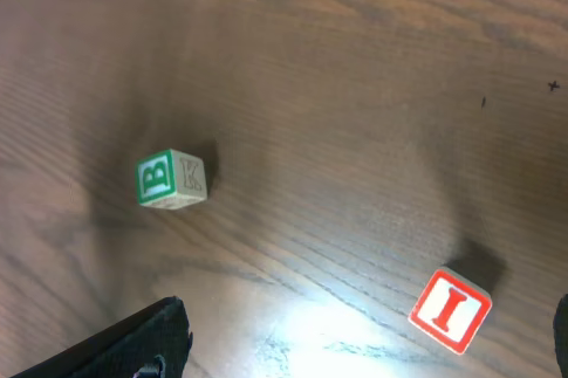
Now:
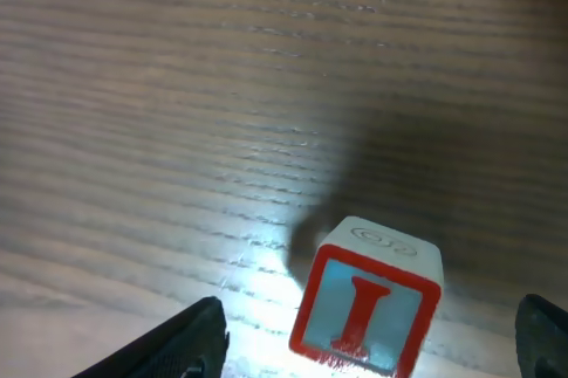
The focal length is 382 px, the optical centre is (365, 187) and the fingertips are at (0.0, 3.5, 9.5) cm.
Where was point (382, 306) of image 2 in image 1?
[460, 306]
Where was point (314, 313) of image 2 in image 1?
[426, 302]
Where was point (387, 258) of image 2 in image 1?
[468, 283]
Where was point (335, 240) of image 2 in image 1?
[443, 270]
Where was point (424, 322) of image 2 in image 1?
[479, 319]
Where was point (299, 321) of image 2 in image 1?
[417, 305]
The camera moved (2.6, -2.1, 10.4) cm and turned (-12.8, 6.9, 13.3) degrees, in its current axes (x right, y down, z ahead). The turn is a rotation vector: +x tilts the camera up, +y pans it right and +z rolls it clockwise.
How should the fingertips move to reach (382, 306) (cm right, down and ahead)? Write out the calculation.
In image 1: (460, 306)
Lens distortion: small
Without the rotation = (460, 306) rotated by (12.8, -6.9, -13.3) degrees = (424, 198)
Parallax in y = 198 - 306 = -108 px
Pixels from centre = 198 - 187 = 11 px
Depth = (focal length * move down - pixels from centre * move ahead) / parallax = (382 * (-2.1) - 11 * 10.4) / (-108) = (-802.2 - 114.4) / (-108) = -916.6 / (-108) = 8.5 cm
Right of the camera = (x - centre x) * depth / focal length = (382 - 365) * 8.5 / 382 = 0.4 cm
Down from the camera = (y - centre y) * depth / focal length = (306 - 187) * 8.5 / 382 = 2.6 cm
From the fingertips = (right, down, depth) - fingertips = (0.4, 2.6, 8.5) - (0.0, 3.5, 9.5) = (0.4, -0.9, -1.0) cm
Between the fingers? maybe
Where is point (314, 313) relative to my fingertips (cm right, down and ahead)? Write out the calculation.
In image 1: (426, 302)
Lens distortion: small
Without the rotation = (426, 302) rotated by (12.8, -6.9, -13.3) degrees = (392, 202)
Parallax in y = 202 - 313 = -111 px
Pixels from centre = 202 - 187 = 15 px
Depth = (focal length * move down - pixels from centre * move ahead) / parallax = (382 * (-2.1) - 15 * 10.4) / (-111) = (-802.2 - 156) / (-111) = -958.2 / (-111) = 8.6 cm
Right of the camera = (x - centre x) * depth / focal length = (314 - 365) * 8.6 / 382 = -1.1 cm
Down from the camera = (y - centre y) * depth / focal length = (313 - 187) * 8.6 / 382 = 2.8 cm
From the fingertips = (right, down, depth) - fingertips = (-1.1, 2.8, 8.6) - (0.0, 3.5, 9.5) = (-1.1, -0.7, -0.9) cm
Between the fingers? yes
